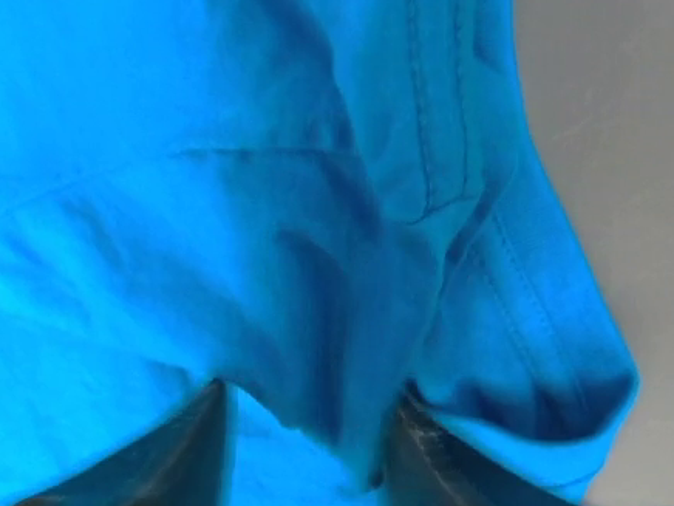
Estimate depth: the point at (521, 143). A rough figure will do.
136 mm

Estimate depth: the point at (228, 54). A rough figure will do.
138 mm

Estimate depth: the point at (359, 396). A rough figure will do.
145 mm

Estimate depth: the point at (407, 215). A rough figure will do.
136 mm

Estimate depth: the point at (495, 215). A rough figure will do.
139 mm

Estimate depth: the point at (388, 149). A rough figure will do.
133 mm

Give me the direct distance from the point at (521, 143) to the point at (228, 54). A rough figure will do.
68 mm

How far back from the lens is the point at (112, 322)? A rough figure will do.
155 mm

